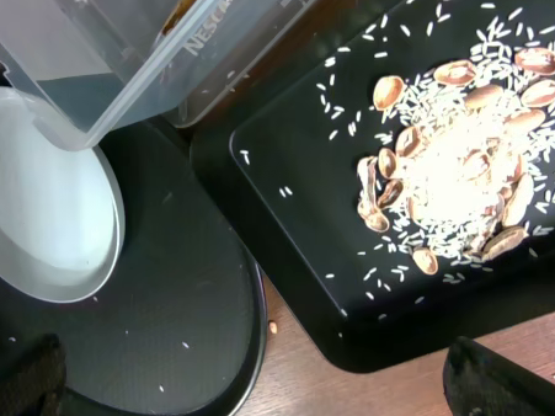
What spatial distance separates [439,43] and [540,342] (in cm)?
19.7

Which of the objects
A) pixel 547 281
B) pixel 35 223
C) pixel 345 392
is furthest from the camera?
pixel 35 223

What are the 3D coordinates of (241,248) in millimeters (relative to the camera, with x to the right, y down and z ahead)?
(-27, 30, 298)

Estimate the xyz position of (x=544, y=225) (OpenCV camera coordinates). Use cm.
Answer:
(15.2, 1.0, 23.7)

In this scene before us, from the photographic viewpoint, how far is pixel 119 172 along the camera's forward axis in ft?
1.007

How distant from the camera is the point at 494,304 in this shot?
0.243 meters

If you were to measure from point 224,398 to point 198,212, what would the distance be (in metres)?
0.171

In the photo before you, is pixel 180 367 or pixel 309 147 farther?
pixel 180 367

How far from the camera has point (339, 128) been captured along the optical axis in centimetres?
25.1

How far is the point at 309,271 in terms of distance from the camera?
28.7 centimetres

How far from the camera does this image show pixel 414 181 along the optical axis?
24.8 cm

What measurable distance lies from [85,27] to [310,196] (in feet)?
0.626

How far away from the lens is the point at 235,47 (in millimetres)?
243

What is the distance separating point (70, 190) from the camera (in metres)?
0.324

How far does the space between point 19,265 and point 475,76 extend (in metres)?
0.398

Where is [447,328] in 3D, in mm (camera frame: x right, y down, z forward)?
(103, 73, 249)

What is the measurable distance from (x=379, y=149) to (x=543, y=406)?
19.5cm

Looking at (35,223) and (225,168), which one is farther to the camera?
(35,223)

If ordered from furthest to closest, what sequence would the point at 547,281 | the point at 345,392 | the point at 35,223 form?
the point at 35,223 > the point at 345,392 > the point at 547,281

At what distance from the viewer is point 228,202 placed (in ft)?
0.883

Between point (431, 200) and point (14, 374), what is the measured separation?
0.230m

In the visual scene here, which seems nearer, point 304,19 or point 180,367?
point 304,19

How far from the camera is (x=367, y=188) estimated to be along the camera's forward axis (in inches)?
10.14
